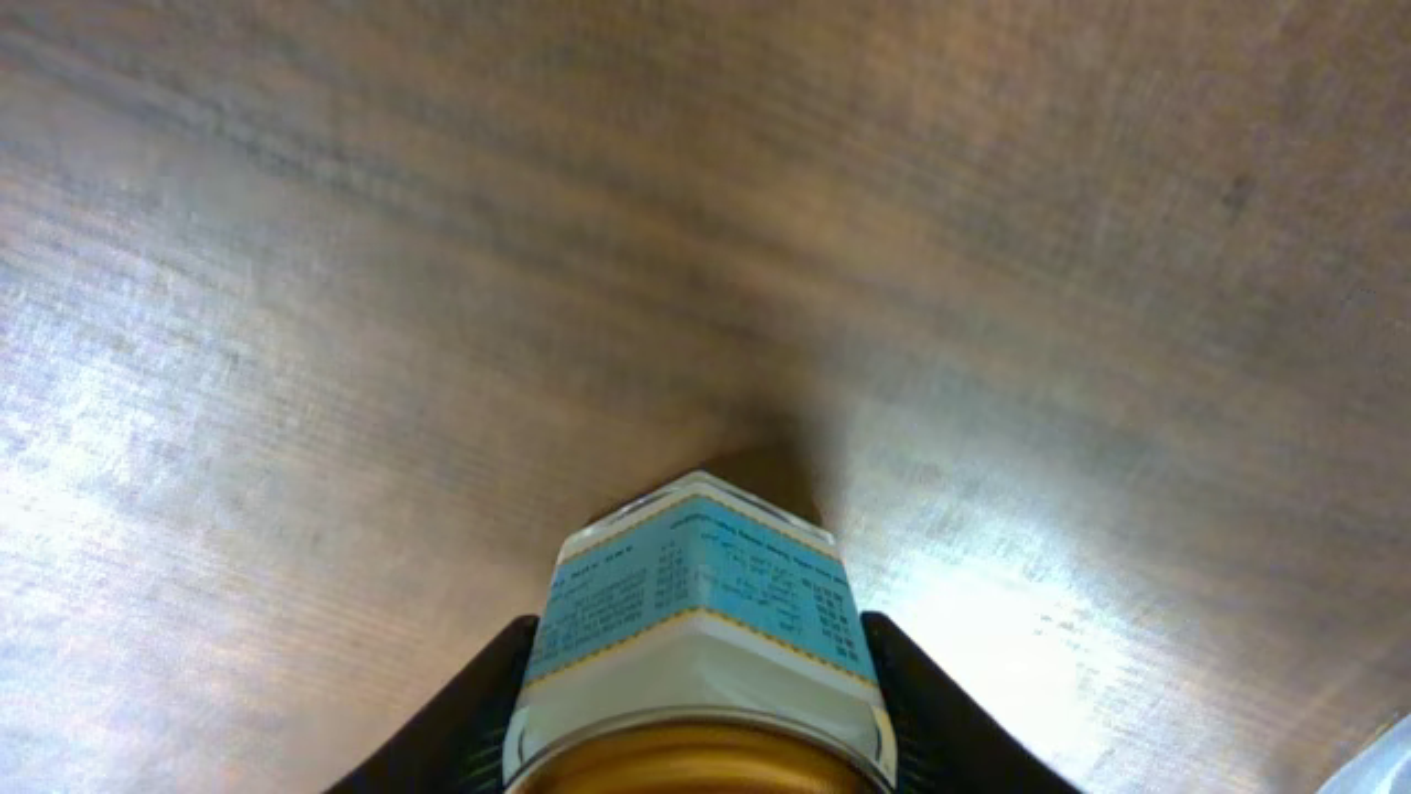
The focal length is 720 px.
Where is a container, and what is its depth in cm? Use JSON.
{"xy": [702, 691], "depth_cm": 6.7}
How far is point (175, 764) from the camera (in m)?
0.126
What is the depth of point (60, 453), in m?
0.102
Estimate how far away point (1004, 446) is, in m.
0.101
